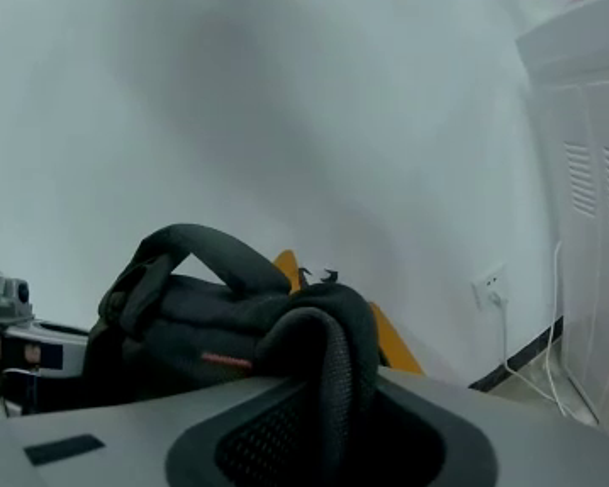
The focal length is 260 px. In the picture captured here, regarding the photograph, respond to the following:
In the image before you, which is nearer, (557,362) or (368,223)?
(368,223)

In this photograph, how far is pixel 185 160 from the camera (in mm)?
369

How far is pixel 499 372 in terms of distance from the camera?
55.9 centimetres

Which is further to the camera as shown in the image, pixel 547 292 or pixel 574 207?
pixel 547 292

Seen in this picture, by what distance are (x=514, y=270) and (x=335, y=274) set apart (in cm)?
41.2

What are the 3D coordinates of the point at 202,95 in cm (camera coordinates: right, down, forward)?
(-15.3, -21.5, 34.1)

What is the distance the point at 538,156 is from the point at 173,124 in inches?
25.99

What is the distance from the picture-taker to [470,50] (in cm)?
32.2

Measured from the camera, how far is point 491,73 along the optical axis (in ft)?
1.092

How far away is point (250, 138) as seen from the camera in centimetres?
36.4

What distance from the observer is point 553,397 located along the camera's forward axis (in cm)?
47.6

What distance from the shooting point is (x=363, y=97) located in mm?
350

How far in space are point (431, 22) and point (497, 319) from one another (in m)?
0.634

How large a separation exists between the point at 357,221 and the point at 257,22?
0.344 meters

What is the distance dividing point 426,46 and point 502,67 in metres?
0.162

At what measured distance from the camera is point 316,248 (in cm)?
42.1

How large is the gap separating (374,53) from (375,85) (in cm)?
5.2

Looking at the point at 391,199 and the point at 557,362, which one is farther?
the point at 557,362

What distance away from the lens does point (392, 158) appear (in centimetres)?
37.9

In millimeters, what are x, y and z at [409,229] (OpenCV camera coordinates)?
(180, -24, 417)

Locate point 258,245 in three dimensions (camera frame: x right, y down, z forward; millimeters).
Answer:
(-74, 3, 416)
